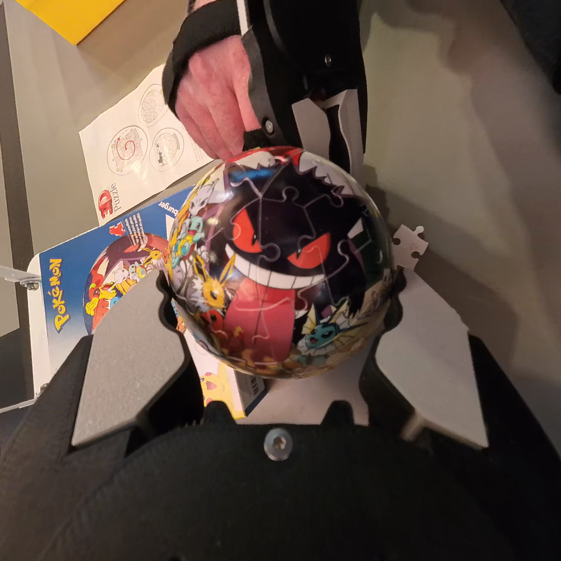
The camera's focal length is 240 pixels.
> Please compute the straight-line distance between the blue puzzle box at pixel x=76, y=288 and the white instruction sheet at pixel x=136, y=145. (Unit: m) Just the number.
0.185
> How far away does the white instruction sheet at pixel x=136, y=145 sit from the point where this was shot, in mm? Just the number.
289
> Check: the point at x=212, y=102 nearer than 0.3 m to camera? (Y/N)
Y
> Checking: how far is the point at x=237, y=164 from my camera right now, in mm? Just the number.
99
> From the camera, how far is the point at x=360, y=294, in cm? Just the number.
9.4
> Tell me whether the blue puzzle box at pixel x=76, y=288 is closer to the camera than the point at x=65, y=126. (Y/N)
Y
